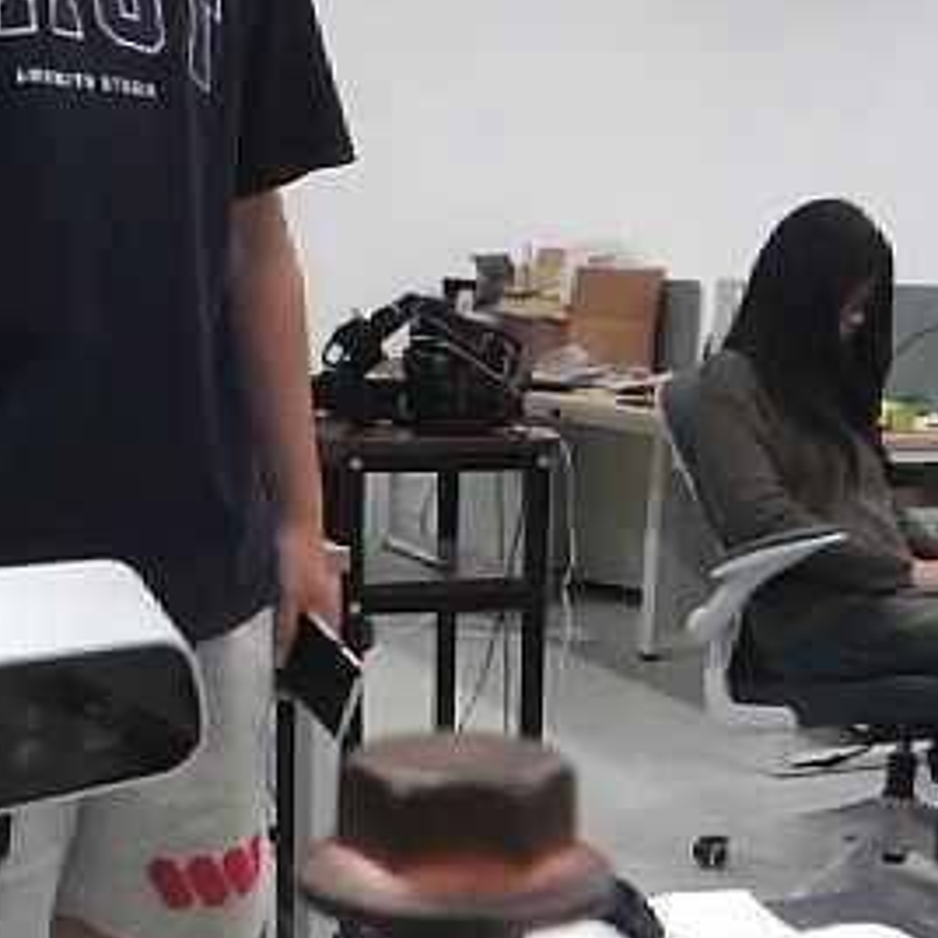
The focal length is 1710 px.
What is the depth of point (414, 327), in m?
2.180
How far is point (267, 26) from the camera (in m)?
1.321
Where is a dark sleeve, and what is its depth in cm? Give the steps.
Position in the image: (733, 449)
Endpoints: (686, 433), (898, 588)
Size in the image = √((898 − 686)² + (588 − 433)²) = 263 px
Physical size ≈ 46.0 cm
Depth = focal length × physical size ÷ size in the image = 1710 × 46.0 ÷ 263 = 299.1 cm
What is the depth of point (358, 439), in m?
2.151
